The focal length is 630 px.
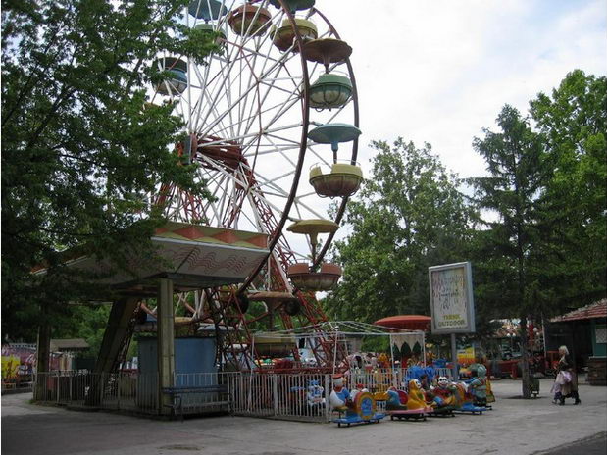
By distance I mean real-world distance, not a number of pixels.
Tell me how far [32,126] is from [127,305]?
11.0 meters

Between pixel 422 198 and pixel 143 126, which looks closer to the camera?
pixel 143 126

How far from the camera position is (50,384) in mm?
23101

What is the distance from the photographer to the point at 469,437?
11998 mm

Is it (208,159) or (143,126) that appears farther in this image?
(208,159)

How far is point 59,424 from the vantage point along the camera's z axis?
1621 centimetres

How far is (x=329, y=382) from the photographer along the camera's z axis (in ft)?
50.6

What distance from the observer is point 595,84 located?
36.0 m

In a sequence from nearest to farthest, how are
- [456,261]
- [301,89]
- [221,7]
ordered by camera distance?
[301,89] → [221,7] → [456,261]

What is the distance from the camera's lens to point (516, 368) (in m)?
33.0

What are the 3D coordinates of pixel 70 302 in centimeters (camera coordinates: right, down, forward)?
(-457, 147, 1244)

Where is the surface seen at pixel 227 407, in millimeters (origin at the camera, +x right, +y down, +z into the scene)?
(-2071, 4872, 17189)

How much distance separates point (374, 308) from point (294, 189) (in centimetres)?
2082

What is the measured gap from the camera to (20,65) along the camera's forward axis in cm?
1150

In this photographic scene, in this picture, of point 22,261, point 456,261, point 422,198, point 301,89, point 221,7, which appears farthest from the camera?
point 422,198

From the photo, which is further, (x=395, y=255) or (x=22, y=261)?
(x=395, y=255)

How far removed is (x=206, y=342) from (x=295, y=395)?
4023mm

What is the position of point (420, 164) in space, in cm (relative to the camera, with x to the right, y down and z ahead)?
(734, -398, 3993)

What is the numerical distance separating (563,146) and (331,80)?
790 inches

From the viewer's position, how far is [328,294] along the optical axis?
4059 cm

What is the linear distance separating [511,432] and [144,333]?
65.2ft

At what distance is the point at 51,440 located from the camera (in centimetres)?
1298

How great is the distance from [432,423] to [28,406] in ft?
49.1
